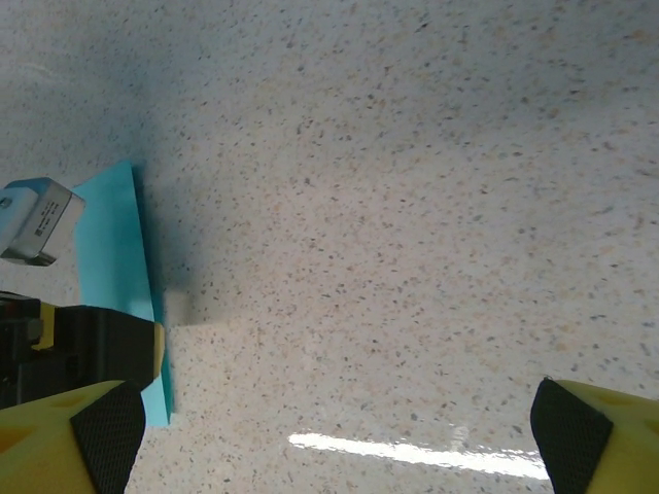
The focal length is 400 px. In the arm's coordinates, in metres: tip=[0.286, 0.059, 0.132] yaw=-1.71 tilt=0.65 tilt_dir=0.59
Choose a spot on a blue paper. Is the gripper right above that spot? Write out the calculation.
Blue paper: at (113, 273)
Spot straight below the gripper: (448, 319)
Offset right in the image ~ -0.266 m
Offset up in the image ~ 0.021 m
Image right, in the arm's axes = (cos(yaw), sin(yaw)) = (cos(-1.71), sin(-1.71)) = (-0.139, -0.990)
Image up, in the arm's axes = (-sin(yaw), cos(yaw)) = (0.990, -0.139)
Move = offset right * image right + offset up * image up = -0.266 * (-0.139, -0.990) + 0.021 * (0.990, -0.139) = (0.058, 0.260) m
Target = tip + move = (0.286, 0.059) + (0.058, 0.260) = (0.344, 0.319) m
Distance to move = sqrt(0.058**2 + 0.260**2) = 0.266 m
Lined up (within 0.02 m)? 0.266 >= 0.02, so no
